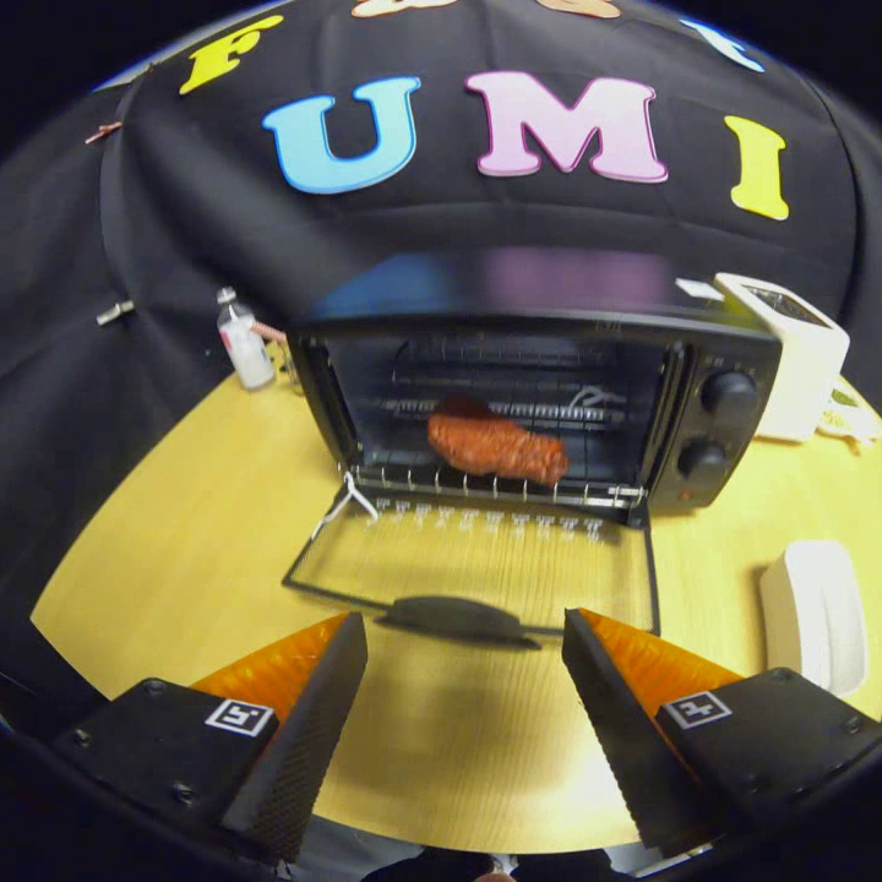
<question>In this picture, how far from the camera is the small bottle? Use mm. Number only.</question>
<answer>535</answer>
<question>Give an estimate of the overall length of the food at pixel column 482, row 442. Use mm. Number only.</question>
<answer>111</answer>
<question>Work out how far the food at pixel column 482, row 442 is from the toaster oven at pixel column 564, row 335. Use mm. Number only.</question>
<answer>113</answer>
